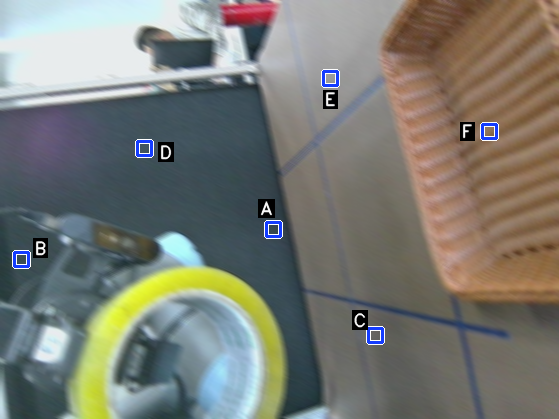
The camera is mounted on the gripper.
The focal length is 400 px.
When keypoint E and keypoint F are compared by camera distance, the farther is keypoint E.
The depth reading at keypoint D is 1342 millimeters.
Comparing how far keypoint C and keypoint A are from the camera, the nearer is keypoint C.
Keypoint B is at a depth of 1199 millimeters.
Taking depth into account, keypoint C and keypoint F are 561 millimeters apart.
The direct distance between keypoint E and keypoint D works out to 740 millimeters.
